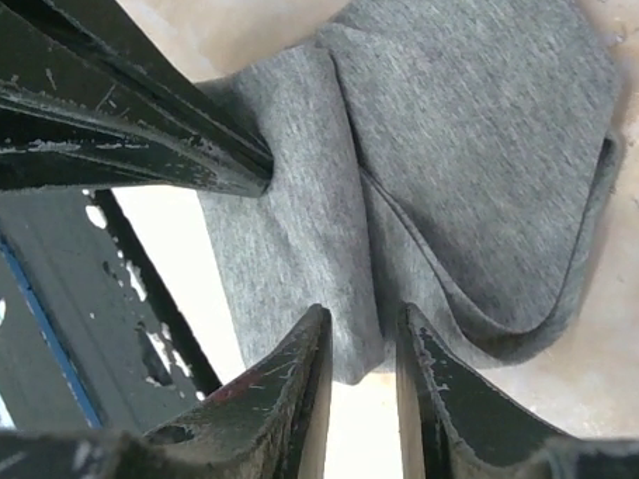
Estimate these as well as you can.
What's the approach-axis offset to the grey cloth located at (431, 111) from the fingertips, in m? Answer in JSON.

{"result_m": 0.048}

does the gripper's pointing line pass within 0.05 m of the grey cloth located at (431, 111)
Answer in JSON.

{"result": true}

